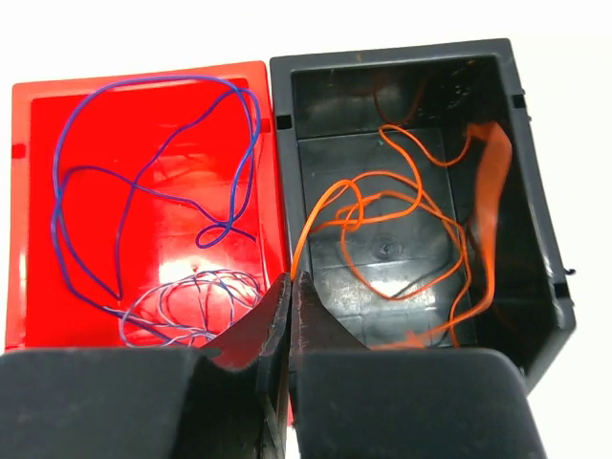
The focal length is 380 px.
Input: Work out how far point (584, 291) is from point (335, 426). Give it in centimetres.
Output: About 27.3 centimetres
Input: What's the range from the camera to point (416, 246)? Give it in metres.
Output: About 0.235 metres
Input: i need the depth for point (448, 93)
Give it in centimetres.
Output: About 20.5 centimetres
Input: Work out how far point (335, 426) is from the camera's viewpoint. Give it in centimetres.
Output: About 3.0 centimetres
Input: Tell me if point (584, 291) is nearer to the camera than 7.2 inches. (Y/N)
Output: N
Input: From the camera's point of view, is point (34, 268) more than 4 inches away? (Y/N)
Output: Y
